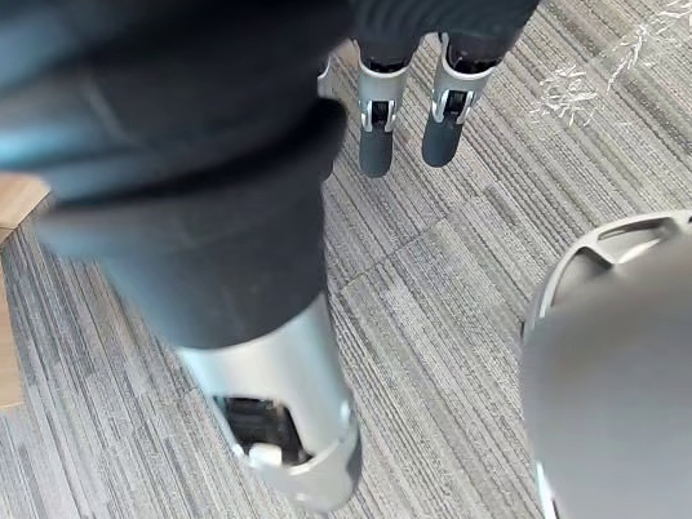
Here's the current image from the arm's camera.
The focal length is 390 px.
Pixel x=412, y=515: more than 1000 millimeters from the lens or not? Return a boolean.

false

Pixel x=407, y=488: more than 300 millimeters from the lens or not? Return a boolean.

true

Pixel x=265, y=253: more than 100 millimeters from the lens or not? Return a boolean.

false

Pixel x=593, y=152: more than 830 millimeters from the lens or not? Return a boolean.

false

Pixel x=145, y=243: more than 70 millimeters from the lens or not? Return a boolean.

false

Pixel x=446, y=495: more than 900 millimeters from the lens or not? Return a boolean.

false

